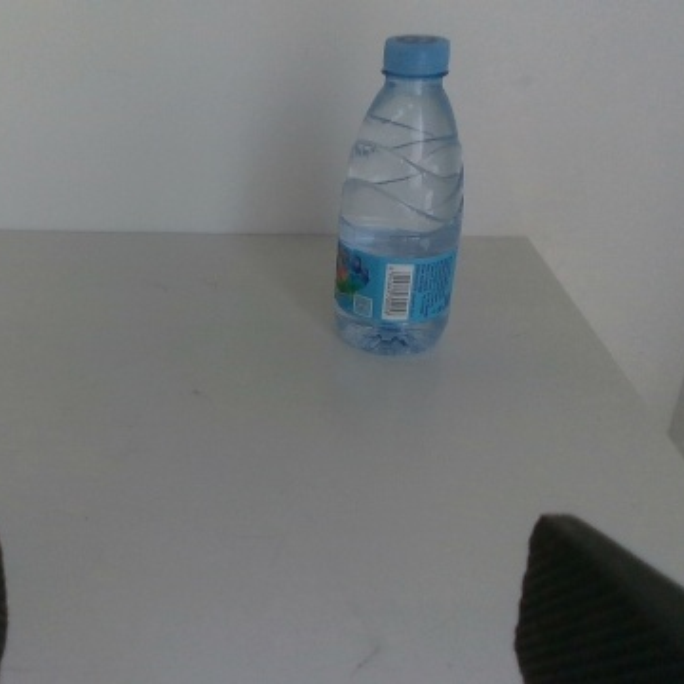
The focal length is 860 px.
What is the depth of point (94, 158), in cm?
62.2
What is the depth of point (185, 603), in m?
0.325
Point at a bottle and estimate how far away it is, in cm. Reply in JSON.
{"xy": [401, 192], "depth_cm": 44.0}
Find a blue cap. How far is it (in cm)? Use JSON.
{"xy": [415, 56], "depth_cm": 41.5}
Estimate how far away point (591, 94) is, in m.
0.594
